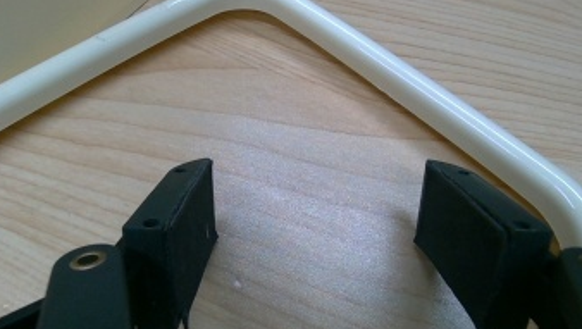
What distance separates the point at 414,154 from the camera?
About 0.123 m.
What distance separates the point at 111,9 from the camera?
About 0.145 m.
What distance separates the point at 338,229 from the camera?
About 0.109 m.
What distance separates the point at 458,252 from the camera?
About 0.076 m.
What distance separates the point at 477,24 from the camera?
About 0.155 m.
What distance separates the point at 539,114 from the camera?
About 0.132 m.
